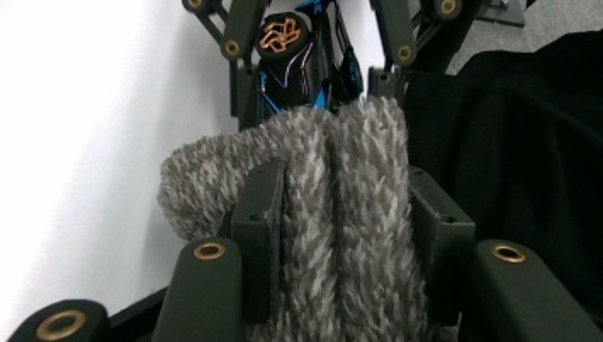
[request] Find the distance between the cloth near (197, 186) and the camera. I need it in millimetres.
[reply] 99 millimetres.
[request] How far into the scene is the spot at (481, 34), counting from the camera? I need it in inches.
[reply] 47.7 inches.
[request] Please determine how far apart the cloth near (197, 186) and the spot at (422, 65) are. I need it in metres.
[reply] 0.494 metres.
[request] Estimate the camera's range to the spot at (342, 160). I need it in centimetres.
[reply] 8.4 centimetres.
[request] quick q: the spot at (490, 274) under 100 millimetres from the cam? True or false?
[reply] True.
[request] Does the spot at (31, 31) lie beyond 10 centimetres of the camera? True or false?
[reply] True.
